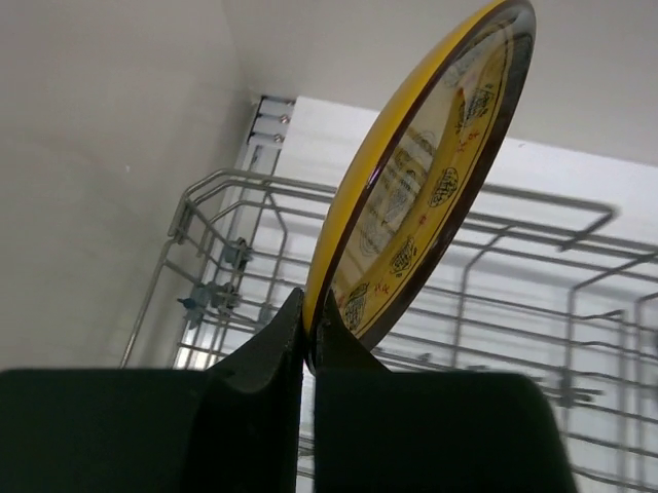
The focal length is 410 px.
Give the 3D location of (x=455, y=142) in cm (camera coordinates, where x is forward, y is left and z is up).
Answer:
(18.4, -5.8, 4.9)

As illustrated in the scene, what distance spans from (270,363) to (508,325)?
16.14 inches

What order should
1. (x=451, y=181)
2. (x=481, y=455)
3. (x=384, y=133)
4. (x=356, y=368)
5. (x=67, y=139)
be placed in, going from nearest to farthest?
1. (x=481, y=455)
2. (x=356, y=368)
3. (x=384, y=133)
4. (x=451, y=181)
5. (x=67, y=139)

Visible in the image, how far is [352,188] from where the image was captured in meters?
0.101

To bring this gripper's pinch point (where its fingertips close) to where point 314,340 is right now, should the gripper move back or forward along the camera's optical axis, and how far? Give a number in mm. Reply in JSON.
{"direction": "back", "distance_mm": 54}

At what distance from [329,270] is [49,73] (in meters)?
0.215

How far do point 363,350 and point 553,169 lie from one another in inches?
19.54

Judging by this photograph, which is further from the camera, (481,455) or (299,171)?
(299,171)

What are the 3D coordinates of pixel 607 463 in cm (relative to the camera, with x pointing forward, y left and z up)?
(39.2, -27.3, -21.0)

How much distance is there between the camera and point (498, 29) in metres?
0.133

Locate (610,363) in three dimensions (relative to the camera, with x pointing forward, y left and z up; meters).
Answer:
(0.419, -0.295, -0.119)

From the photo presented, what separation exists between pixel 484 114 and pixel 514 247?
0.322 meters

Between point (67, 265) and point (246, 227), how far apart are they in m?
0.220

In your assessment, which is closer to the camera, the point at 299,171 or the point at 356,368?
the point at 356,368

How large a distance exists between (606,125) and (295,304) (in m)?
0.478

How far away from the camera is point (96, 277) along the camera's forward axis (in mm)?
293

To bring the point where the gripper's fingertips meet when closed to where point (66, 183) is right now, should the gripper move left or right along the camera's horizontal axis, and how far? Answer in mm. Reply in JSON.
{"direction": "left", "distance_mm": 156}

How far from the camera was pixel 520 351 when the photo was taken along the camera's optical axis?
1.388ft

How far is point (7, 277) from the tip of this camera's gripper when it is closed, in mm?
182

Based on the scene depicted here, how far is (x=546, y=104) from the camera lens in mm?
437

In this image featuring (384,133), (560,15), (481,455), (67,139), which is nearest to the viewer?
(481,455)

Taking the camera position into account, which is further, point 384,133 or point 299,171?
point 299,171

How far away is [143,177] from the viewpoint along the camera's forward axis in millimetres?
327

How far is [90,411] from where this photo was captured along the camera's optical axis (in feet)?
0.105

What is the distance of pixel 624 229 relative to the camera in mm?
468

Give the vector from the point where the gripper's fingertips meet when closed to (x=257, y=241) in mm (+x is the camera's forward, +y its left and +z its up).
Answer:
(309, 75, 26)

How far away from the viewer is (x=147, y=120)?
0.316m
